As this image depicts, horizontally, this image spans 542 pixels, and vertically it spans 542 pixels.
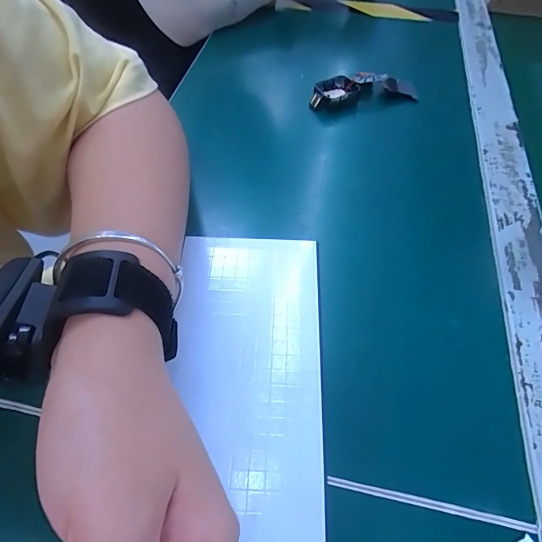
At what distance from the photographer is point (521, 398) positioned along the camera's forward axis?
0.708 ft

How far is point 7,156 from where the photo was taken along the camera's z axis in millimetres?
205

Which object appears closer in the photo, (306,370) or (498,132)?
(306,370)

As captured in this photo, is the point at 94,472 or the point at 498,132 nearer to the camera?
the point at 94,472

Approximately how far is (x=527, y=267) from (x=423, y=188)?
0.200 meters

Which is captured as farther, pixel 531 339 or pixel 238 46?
pixel 238 46

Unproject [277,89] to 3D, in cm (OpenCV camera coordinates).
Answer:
(0.8, -20.8, 43.2)

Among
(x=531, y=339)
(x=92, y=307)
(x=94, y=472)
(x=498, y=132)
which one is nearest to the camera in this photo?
(x=94, y=472)

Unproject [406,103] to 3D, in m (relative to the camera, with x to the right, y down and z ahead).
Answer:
(0.136, -0.169, 0.380)

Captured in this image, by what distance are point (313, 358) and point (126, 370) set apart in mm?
121

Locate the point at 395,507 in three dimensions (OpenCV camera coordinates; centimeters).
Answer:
(6.1, 11.6, 18.6)

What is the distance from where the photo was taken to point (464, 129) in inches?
15.68

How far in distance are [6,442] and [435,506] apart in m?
0.229

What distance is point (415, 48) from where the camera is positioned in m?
0.503

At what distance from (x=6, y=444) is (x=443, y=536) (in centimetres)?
23.2

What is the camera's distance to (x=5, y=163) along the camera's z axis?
0.688 feet

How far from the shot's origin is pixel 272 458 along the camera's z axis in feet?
0.645

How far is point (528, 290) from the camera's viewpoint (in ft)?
0.842

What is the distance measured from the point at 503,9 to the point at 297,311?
54.9cm

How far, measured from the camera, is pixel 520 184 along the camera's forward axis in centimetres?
31.4

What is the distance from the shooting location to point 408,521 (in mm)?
183

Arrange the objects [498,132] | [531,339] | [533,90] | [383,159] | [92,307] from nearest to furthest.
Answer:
1. [92,307]
2. [531,339]
3. [498,132]
4. [383,159]
5. [533,90]

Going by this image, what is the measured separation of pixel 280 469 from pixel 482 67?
465 millimetres
